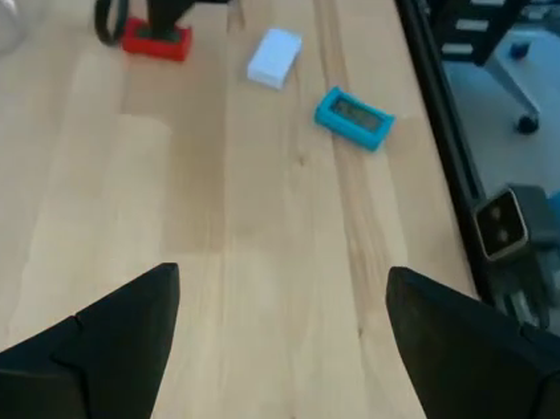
> Need depth of the red block near (162, 49) from the camera. Tell me briefly.
Close to 40.7cm.
> will need to grip the white block near (278, 52), how wide is it
Tell me briefly.
Approximately 3.4cm.
> Say how far the red block near (162, 49) is from the white block near (278, 52). Tell me briefly.
Approximately 11.0cm.
